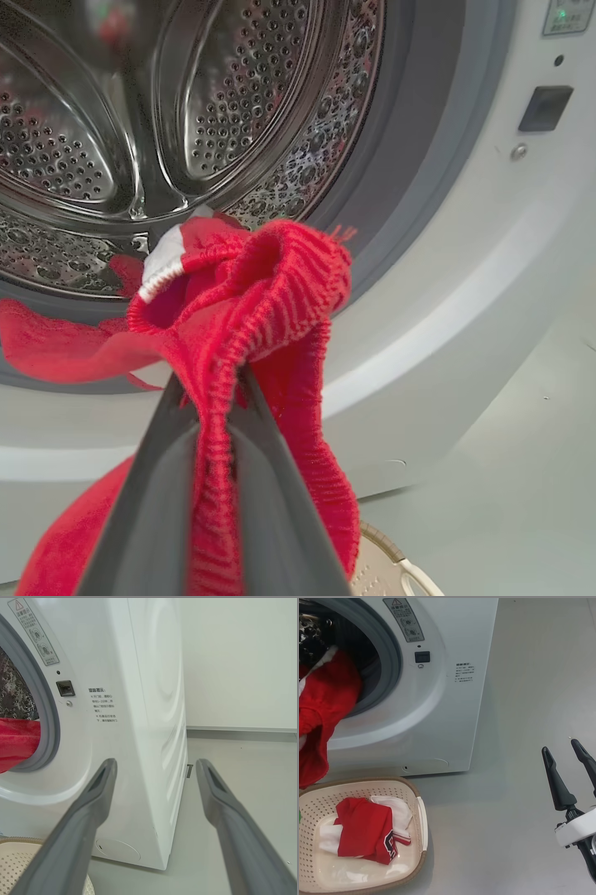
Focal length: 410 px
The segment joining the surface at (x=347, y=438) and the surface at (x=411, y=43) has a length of 30.1 cm.
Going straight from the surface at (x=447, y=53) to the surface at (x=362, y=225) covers 8.8 cm.
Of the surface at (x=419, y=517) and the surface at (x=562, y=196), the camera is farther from the surface at (x=419, y=517).
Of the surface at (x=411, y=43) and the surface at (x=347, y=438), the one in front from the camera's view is the surface at (x=411, y=43).
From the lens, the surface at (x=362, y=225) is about 24.4 cm away.
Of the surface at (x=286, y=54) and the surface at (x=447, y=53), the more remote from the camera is the surface at (x=286, y=54).
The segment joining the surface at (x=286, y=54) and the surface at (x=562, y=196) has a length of 34.6 cm.
